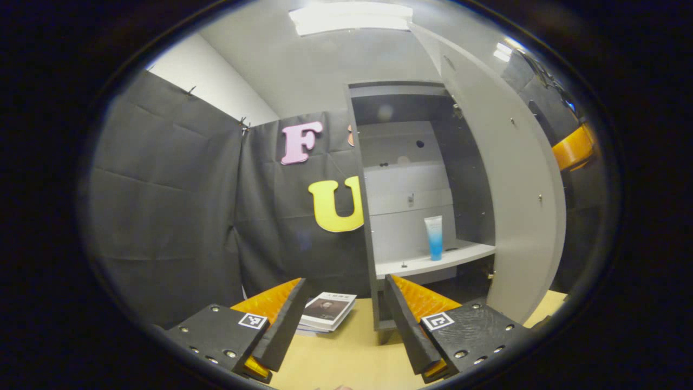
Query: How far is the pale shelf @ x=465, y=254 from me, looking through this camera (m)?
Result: It's about 0.378 m away.
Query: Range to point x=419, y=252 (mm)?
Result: Approximately 559 mm.
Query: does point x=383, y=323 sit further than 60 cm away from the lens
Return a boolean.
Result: False
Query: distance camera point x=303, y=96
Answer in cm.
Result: I'd estimate 218.9 cm.
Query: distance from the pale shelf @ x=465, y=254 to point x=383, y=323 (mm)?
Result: It's about 328 mm.
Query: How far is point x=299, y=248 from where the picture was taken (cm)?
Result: 91.8 cm.
